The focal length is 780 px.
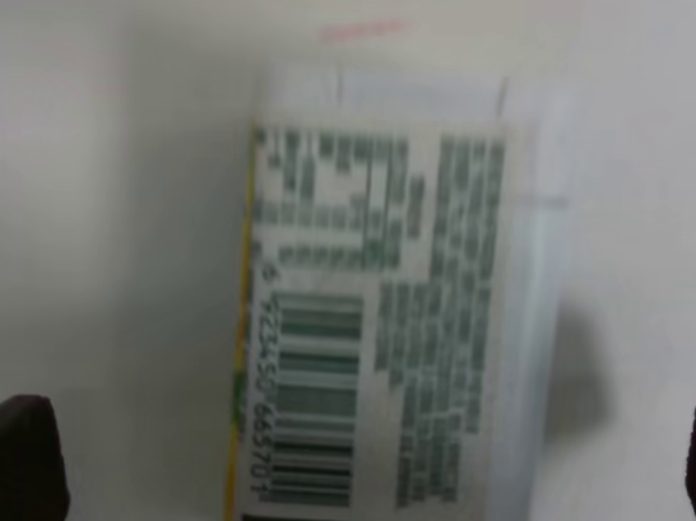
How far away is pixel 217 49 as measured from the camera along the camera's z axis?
0.406ft

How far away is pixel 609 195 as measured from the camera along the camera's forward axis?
128mm

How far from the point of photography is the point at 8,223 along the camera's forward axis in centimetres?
12.6

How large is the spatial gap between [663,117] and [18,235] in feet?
0.347

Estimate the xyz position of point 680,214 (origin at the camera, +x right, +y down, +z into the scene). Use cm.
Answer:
(5.5, -0.8, 12.9)

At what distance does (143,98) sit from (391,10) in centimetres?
4.2

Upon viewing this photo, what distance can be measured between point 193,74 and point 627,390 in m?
0.089

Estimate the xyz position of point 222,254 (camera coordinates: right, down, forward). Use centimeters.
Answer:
(-2.1, -0.1, 12.7)

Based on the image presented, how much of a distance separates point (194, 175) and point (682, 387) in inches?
3.50

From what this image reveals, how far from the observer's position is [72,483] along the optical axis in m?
0.131

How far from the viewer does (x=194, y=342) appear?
12.9cm

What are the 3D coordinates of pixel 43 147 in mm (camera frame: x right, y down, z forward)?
(-48, -18, 125)

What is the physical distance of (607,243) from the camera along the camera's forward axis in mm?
129

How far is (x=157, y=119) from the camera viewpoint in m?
0.125

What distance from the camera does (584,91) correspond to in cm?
12.6

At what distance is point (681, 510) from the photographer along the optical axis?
0.135 metres

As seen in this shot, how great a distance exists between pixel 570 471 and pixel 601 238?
0.132 ft

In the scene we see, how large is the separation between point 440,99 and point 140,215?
0.061 meters
